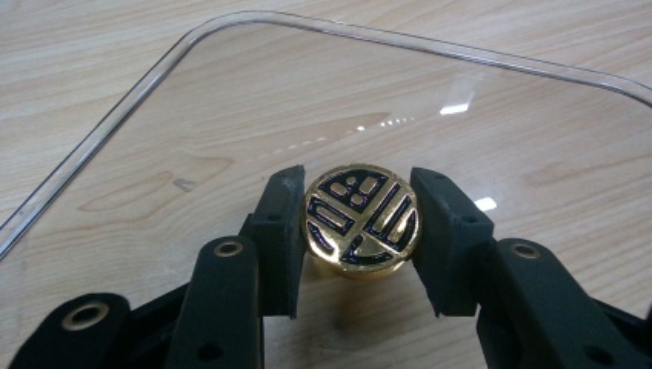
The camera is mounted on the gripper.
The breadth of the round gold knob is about 2.6cm.
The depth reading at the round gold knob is 7.5cm.
